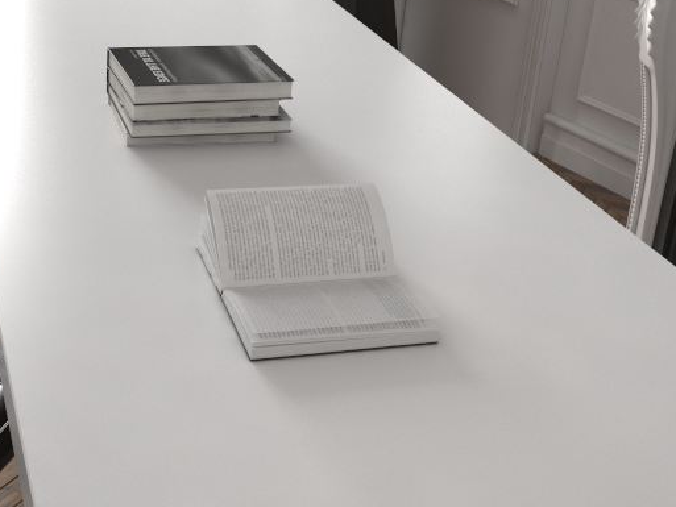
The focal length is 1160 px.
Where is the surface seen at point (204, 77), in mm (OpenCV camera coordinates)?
(-209, -277, 1816)

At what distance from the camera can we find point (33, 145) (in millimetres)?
1772

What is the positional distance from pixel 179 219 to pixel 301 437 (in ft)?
1.67

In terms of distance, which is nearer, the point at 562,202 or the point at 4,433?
the point at 4,433

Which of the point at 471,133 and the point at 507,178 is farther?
the point at 471,133

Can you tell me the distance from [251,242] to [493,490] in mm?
455

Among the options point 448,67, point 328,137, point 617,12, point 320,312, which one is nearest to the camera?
point 320,312

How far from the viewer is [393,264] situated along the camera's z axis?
4.83 ft

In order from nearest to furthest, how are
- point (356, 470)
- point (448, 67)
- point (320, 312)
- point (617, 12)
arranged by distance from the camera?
point (356, 470)
point (320, 312)
point (617, 12)
point (448, 67)

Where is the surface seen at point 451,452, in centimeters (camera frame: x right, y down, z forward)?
(11, 20, 118)

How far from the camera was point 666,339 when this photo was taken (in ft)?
4.67

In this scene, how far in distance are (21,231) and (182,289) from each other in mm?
250

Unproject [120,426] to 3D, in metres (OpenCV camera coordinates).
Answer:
(-0.21, 0.17, 1.16)

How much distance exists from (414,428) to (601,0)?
2832mm

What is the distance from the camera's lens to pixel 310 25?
2530 millimetres

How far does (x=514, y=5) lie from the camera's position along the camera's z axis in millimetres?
3987

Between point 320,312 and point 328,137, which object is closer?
point 320,312

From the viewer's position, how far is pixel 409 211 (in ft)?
5.54

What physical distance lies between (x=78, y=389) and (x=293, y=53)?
126cm

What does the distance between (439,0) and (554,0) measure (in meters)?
0.60

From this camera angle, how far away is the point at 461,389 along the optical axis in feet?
4.20

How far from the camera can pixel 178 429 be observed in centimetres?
117

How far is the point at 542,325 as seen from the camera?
1424 mm
